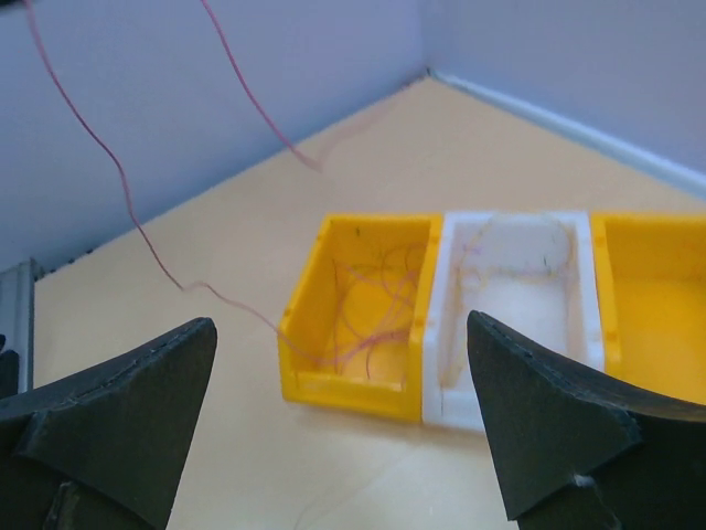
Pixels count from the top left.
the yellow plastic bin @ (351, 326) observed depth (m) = 0.435
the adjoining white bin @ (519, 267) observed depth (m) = 0.415
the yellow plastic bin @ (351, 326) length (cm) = 18.0
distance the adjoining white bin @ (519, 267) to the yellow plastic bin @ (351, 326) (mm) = 171
